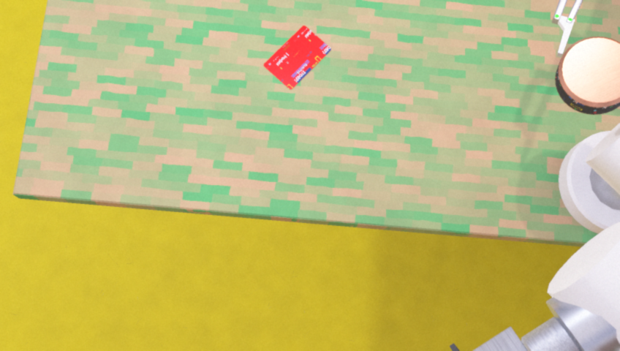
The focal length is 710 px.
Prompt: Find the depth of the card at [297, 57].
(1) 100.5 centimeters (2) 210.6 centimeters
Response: (1) 100.5 centimeters

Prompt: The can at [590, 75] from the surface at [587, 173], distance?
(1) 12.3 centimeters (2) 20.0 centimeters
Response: (2) 20.0 centimeters

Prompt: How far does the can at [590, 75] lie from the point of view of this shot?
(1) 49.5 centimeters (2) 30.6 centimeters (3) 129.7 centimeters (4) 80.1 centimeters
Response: (4) 80.1 centimeters

